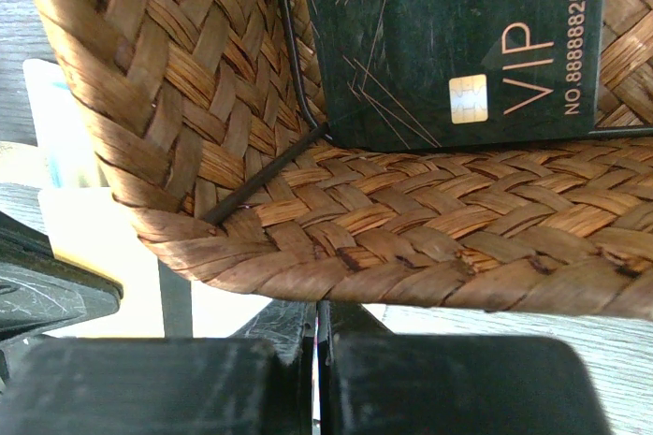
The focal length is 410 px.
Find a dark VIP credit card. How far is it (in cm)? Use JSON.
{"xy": [452, 72], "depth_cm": 9.6}
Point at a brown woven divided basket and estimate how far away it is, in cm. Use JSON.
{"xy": [554, 228], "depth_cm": 6.2}
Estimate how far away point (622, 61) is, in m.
0.095
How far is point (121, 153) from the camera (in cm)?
6.1
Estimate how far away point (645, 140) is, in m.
0.096
